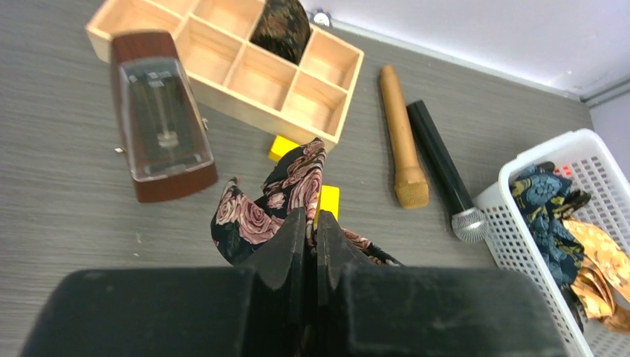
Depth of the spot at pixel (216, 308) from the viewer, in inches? 1.3 inches
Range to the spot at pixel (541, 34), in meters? 0.576 meters
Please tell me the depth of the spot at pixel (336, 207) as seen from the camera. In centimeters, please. 41.5 centimeters
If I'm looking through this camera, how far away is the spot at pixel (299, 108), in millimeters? 460 millimeters
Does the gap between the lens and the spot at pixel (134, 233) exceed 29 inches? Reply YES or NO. NO
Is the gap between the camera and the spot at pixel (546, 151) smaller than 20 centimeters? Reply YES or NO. NO
